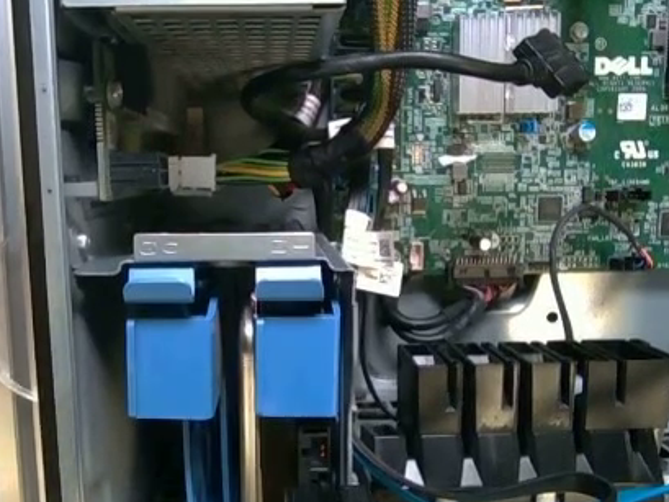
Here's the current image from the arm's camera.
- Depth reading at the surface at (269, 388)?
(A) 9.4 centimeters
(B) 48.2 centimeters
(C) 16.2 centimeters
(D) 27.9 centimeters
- (C) 16.2 centimeters
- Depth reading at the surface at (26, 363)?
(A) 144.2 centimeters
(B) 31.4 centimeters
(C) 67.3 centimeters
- (B) 31.4 centimeters
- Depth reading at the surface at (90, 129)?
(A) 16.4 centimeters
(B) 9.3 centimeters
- (A) 16.4 centimeters
